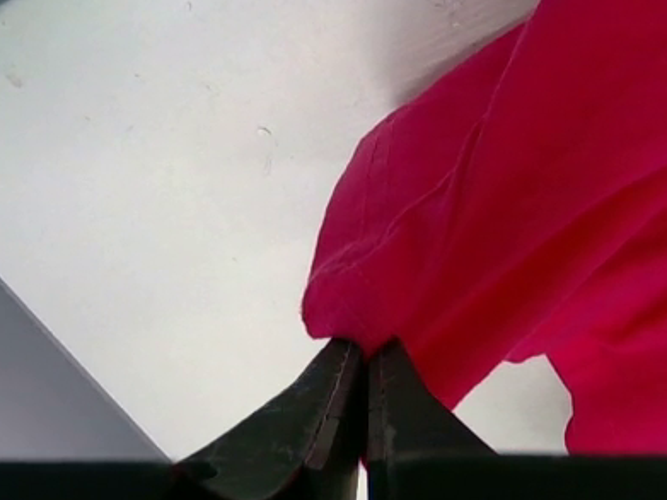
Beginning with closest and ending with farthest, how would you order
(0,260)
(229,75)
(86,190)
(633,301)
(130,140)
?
(633,301)
(229,75)
(130,140)
(86,190)
(0,260)

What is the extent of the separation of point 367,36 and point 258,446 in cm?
18.8

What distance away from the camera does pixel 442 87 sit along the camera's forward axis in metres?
0.227

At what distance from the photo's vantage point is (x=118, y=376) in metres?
0.408

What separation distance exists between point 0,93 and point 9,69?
0.56 inches

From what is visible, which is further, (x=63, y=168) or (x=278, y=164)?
(x=63, y=168)

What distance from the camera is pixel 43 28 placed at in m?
0.277

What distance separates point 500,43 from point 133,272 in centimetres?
21.8

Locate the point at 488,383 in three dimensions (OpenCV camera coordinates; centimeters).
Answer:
(7.8, 6.7, 32.9)

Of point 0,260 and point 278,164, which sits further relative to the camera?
point 0,260

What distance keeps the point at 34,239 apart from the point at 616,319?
28.4 cm

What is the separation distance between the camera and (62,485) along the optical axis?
35 millimetres

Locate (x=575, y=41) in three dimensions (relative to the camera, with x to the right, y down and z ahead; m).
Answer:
(0.073, -0.063, 0.196)

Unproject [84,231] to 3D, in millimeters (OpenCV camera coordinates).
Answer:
(-122, -9, 341)

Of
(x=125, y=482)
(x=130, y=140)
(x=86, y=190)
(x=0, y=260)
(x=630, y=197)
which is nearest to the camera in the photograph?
(x=125, y=482)

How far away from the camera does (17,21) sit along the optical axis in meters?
0.278

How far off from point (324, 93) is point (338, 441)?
0.624ft

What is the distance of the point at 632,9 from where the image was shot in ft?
0.620

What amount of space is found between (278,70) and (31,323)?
251 millimetres

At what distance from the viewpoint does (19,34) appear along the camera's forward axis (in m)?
0.282

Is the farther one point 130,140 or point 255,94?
point 130,140

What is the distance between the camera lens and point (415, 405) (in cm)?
9.8

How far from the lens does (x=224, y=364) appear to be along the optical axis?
0.374 m
